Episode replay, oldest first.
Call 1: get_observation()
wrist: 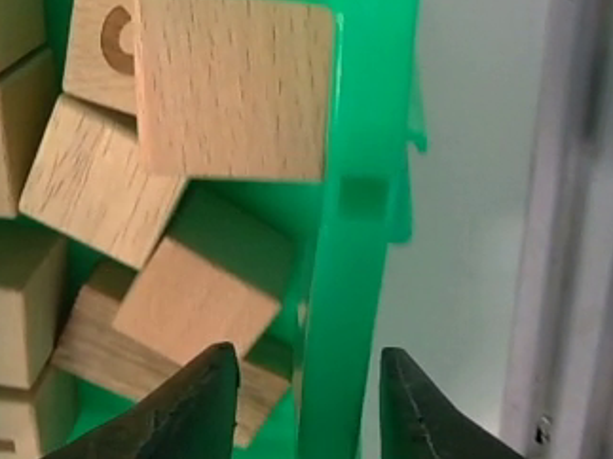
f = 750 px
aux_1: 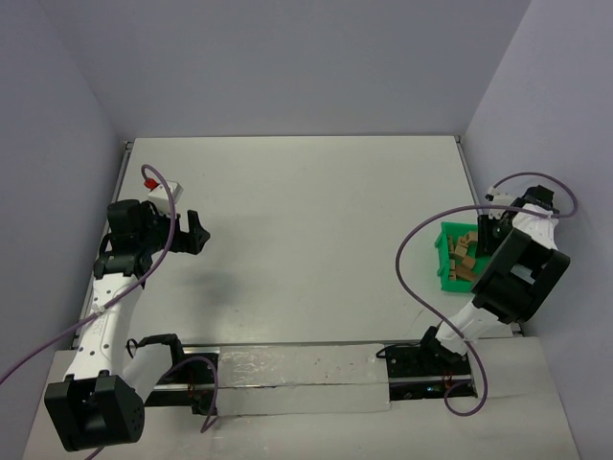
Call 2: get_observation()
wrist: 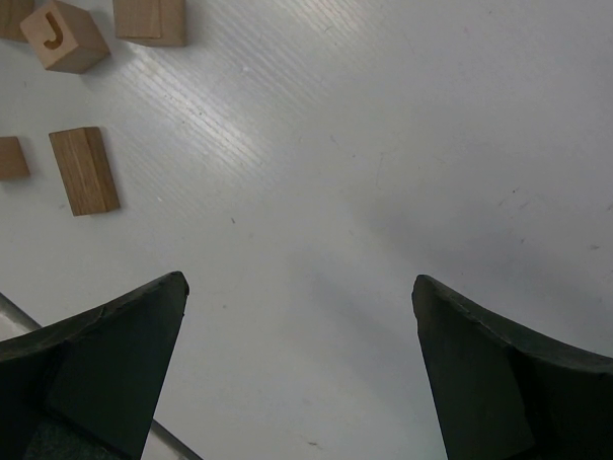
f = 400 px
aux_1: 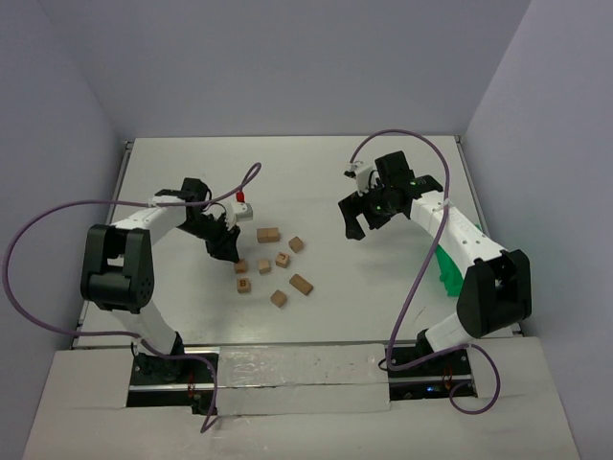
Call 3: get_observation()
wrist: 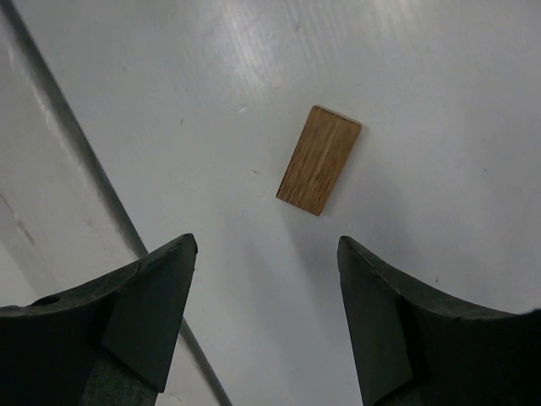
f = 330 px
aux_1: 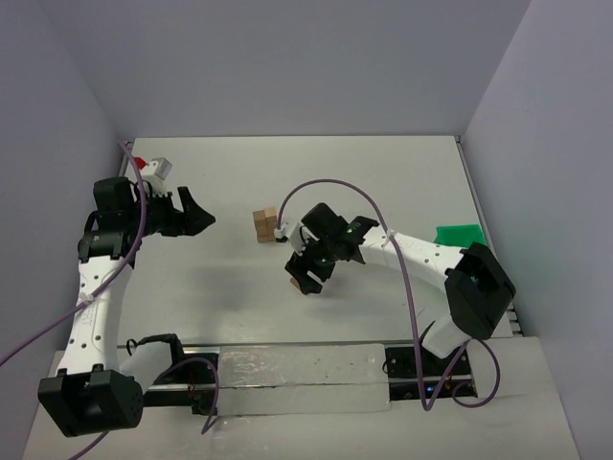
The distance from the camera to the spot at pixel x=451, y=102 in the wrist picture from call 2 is 23.3 cm.
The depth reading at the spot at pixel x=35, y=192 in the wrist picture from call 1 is 16.0 cm.
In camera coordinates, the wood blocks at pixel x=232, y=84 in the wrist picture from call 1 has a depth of 11.4 cm.
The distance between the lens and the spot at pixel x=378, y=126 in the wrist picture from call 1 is 10.0 cm.
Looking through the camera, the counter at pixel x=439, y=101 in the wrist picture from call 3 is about 18.1 cm away.
